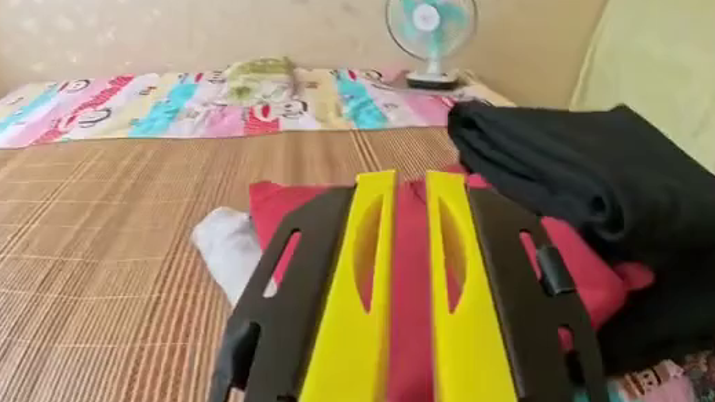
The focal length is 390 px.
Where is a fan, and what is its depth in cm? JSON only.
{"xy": [429, 14], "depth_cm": 123.3}
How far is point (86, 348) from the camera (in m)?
0.30
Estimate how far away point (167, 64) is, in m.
1.30
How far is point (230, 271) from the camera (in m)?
0.38
